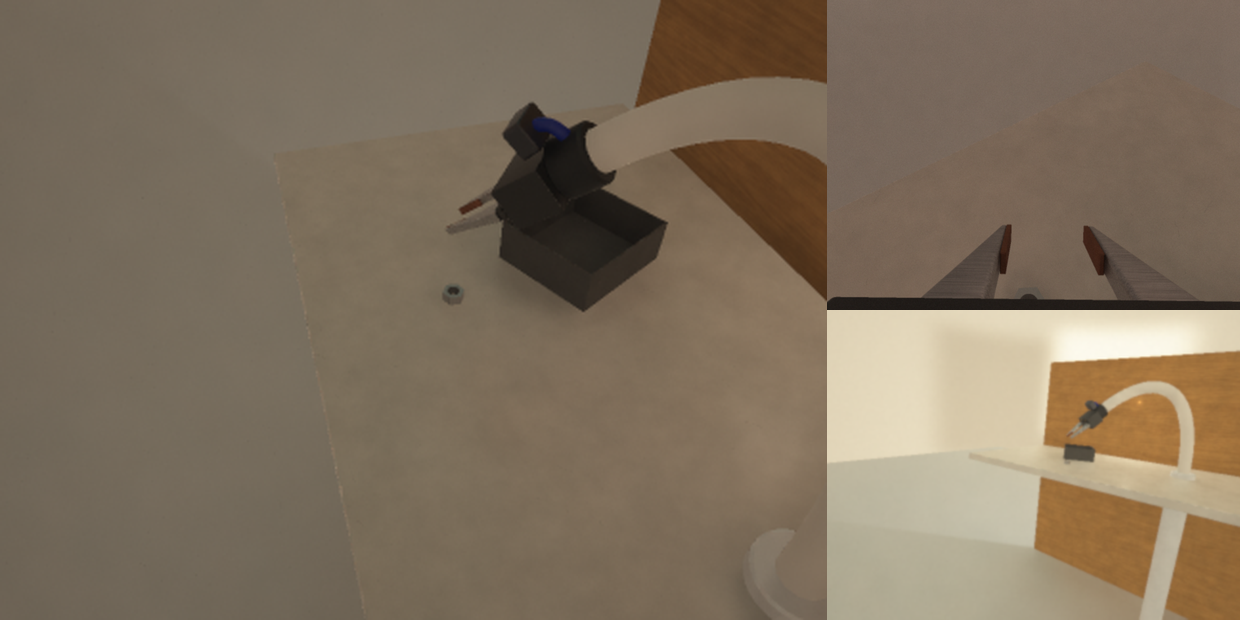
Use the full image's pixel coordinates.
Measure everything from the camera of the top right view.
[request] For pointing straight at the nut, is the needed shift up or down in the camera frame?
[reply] down
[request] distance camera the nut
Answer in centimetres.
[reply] about 23.0 centimeters
